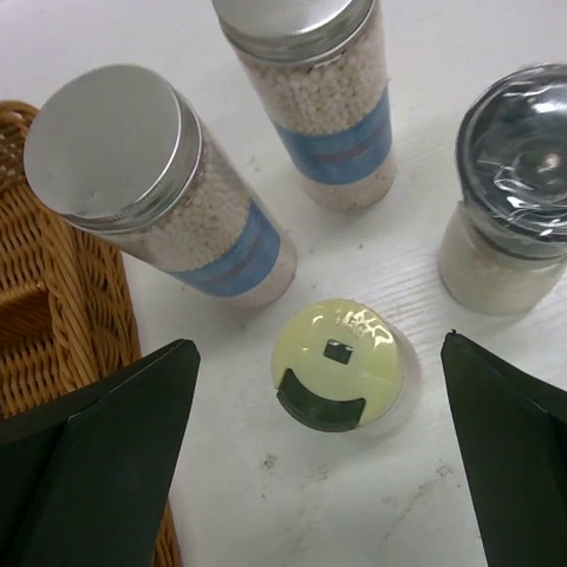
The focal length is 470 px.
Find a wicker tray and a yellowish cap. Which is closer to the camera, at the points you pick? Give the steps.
Wicker tray: pixel (46, 266), depth ≈ 24.7 cm
Yellowish cap: pixel (338, 369), depth ≈ 16.2 cm
Comparison: 16.2 < 24.7
Closer to the camera: yellowish cap
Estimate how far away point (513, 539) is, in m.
0.09
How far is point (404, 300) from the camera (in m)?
0.27
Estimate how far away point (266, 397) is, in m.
0.27
